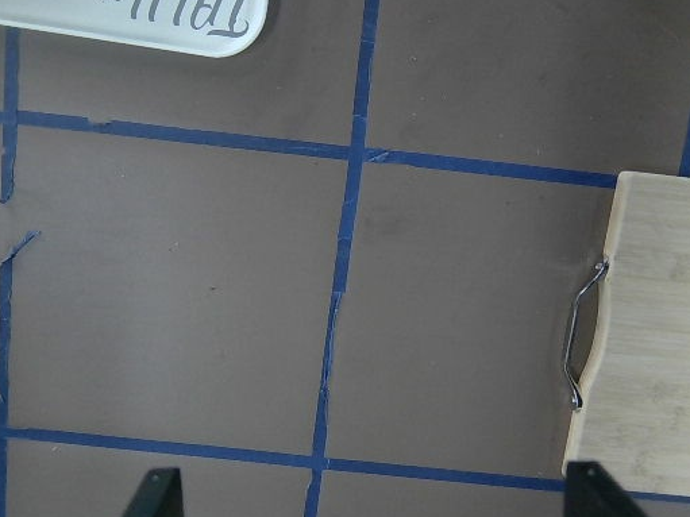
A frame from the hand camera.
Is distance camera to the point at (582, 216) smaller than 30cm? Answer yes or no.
No

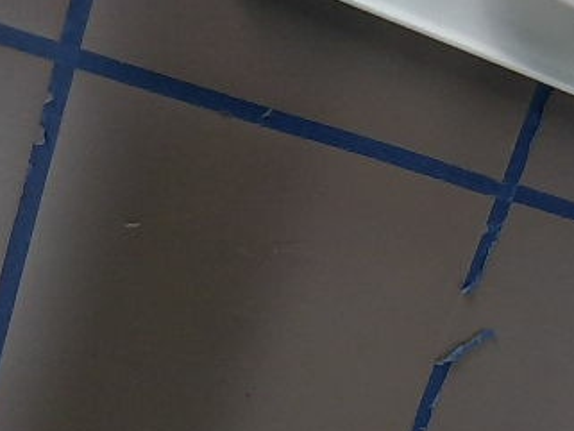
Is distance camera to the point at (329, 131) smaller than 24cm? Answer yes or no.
No

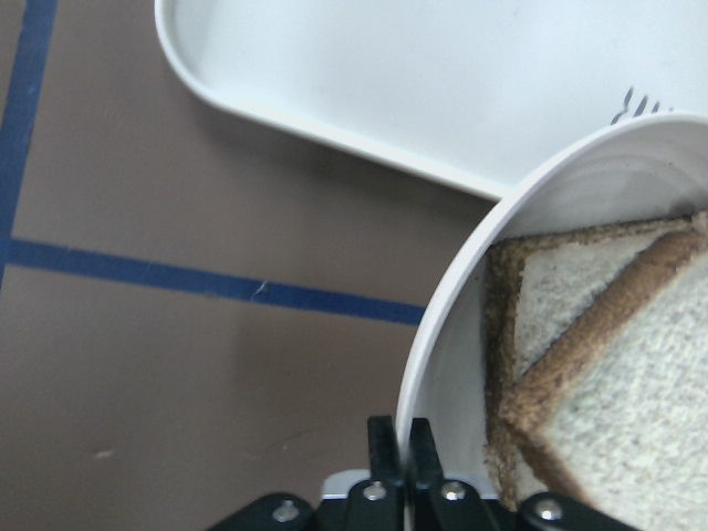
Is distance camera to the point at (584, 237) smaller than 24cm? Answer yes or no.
Yes

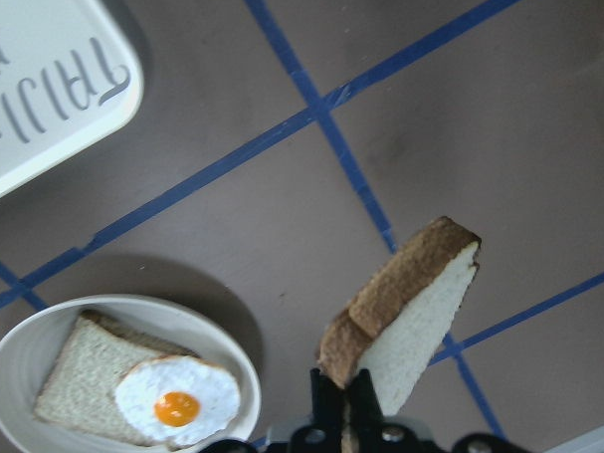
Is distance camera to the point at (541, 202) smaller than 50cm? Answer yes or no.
Yes

